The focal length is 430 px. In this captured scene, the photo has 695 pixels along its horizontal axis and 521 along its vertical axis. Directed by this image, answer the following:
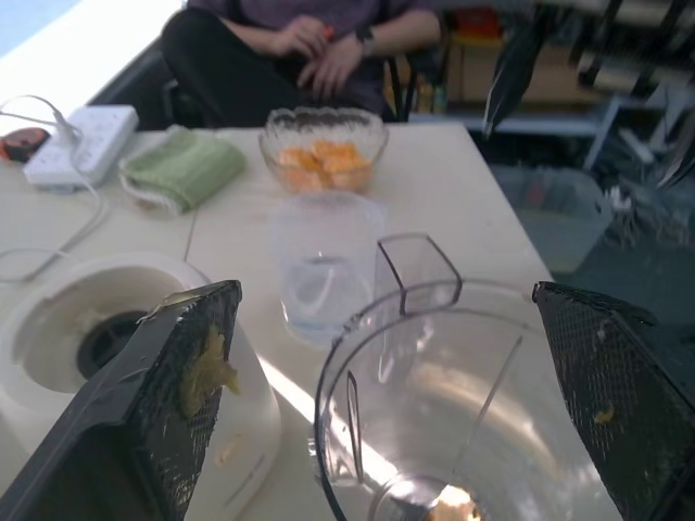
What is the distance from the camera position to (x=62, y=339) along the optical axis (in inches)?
8.88

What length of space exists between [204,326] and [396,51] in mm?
1115

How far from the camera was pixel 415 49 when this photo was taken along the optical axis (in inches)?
41.80

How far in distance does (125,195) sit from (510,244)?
47.2 cm

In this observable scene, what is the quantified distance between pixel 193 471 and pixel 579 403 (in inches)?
2.87

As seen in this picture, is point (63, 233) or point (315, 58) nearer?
point (63, 233)

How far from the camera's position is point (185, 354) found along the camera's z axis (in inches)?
2.78

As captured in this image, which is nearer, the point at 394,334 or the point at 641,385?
the point at 641,385

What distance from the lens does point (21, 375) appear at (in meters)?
0.194

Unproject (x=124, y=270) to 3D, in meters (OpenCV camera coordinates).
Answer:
(-0.127, 0.005, 0.244)

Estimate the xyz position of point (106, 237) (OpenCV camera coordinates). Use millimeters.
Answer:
(-270, -28, 482)

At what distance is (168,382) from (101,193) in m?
0.561

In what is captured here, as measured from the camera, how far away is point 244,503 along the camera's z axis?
0.926 feet

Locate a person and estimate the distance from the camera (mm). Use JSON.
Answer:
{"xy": [305, 42], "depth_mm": 966}

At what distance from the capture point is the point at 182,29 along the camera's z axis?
0.738 metres

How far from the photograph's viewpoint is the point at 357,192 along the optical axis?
0.547m

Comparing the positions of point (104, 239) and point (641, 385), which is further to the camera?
point (104, 239)

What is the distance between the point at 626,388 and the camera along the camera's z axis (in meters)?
0.068
